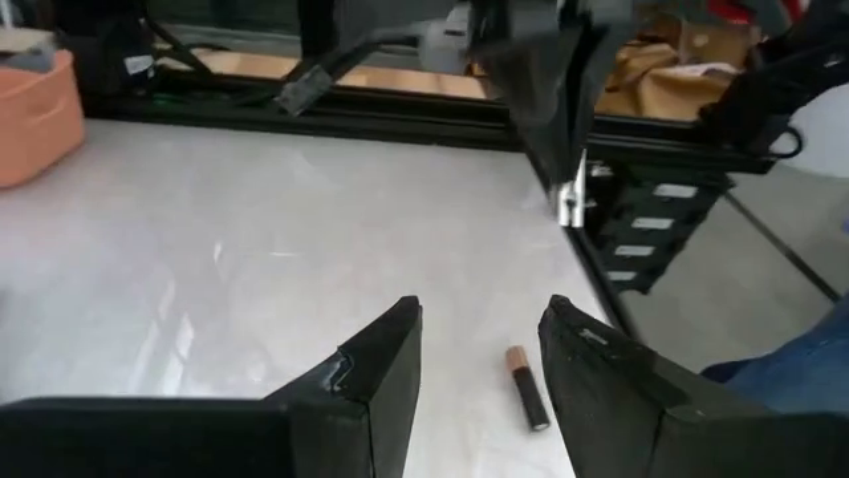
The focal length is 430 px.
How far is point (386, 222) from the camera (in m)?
0.30
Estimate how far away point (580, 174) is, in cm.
34.2
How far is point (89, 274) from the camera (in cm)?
23.4
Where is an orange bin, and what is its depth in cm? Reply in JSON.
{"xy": [43, 132], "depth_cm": 27.3}
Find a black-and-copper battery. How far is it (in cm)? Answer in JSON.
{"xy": [518, 359], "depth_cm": 23.0}
